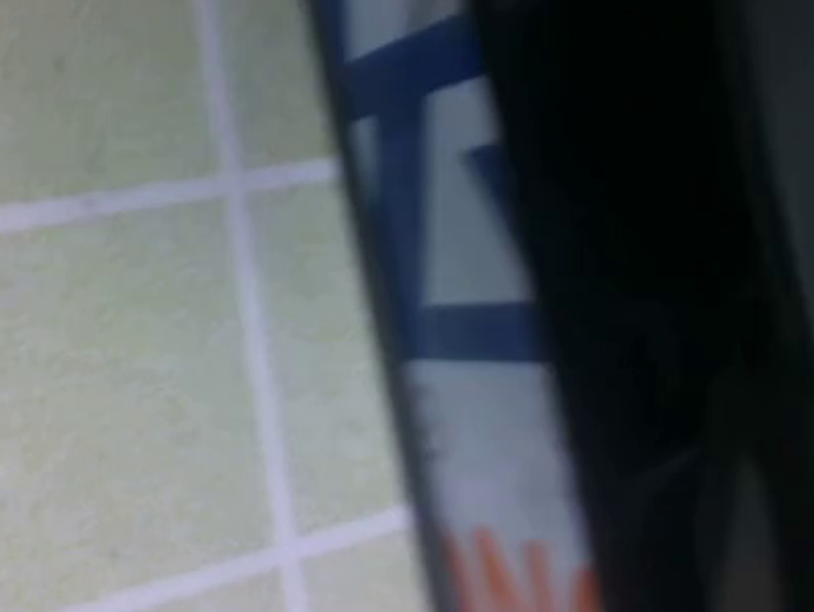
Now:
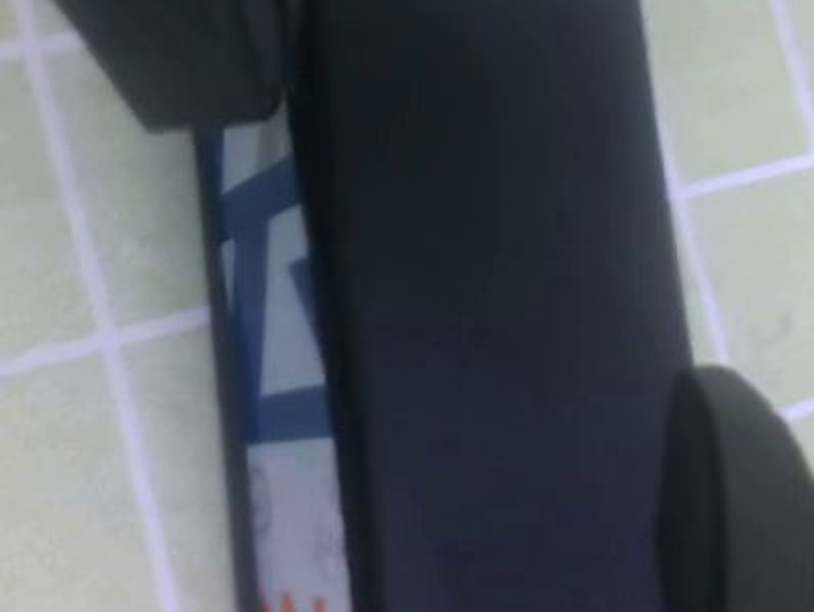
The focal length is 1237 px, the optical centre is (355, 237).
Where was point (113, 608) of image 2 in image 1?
[215, 500]
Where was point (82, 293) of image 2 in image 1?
[208, 124]
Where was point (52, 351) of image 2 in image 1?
[167, 190]
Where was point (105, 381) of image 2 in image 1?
[226, 233]
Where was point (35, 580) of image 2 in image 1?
[129, 459]
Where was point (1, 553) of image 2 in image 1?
[92, 424]
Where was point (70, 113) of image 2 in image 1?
out of view
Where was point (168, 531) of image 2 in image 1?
[284, 416]
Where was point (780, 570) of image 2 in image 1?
on the gripper
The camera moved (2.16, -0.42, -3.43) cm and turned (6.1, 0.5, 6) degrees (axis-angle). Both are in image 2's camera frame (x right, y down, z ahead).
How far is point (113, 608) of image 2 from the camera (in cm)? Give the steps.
Same point in image 1: (215, 500)
Lens distortion: small
With the camera's turn undone = (215, 500) rotated by (-6.1, -0.5, -6) degrees = (236, 656)
Disparity in x = 236 − 113 = 123 px
Pixels from centre = 236 − 355 = -119 px
Depth = (focal length × move right − pixels from centre × move ahead) / disparity = (1237 × 2.16 − (-119) × (-3.43)) / 123 = (2671.92 − 408.17) / 123 = 2263.75 / 123 = 18.4 cm
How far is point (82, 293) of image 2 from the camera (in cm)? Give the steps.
Same point in image 1: (208, 124)
Lens distortion: small
With the camera's turn undone = (208, 124) rotated by (-6.1, -0.5, -6) degrees = (193, 272)
Disparity in x = 193 − 82 = 111 px
Pixels from centre = 193 − 355 = -162 px
Depth = (focal length × move right − pixels from centre × move ahead) / disparity = (1237 × 2.16 − (-162) × (-3.43)) / 111 = (2671.92 − 555.66) / 111 = 2116.26 / 111 = 19.1 cm
